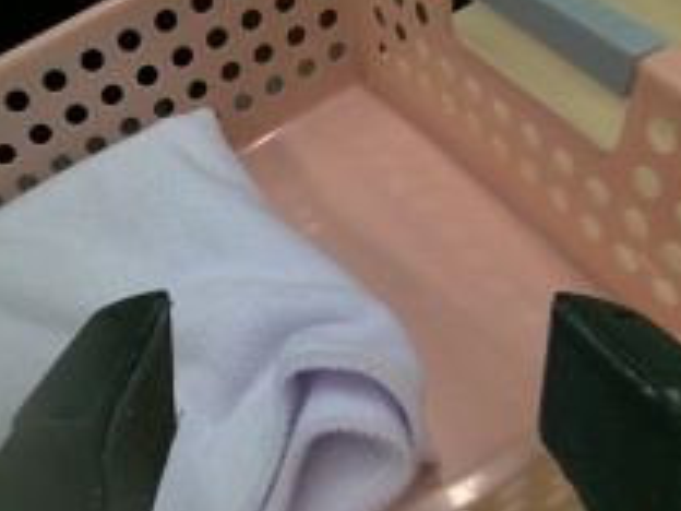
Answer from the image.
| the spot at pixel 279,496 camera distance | 0.17 metres |
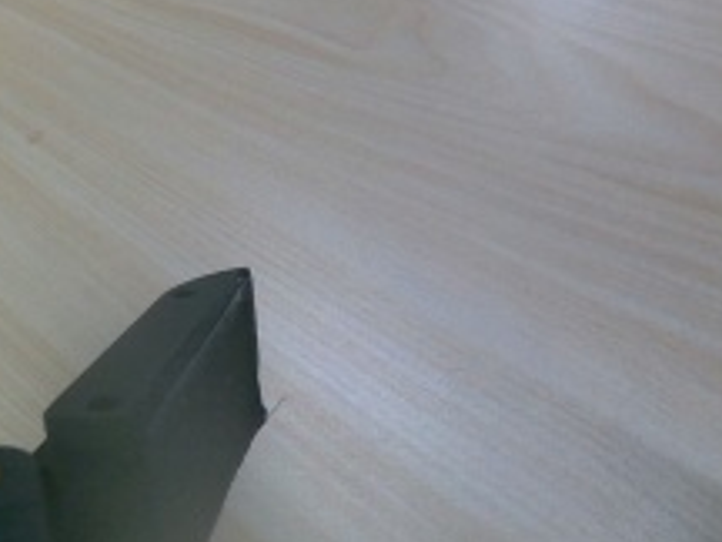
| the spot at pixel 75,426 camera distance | 0.07 metres |
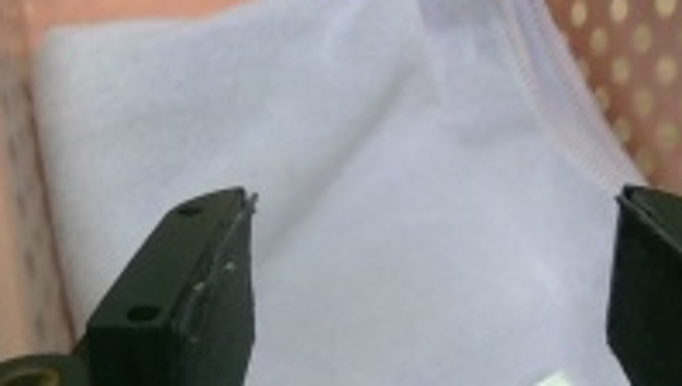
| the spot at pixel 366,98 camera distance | 0.24 metres |
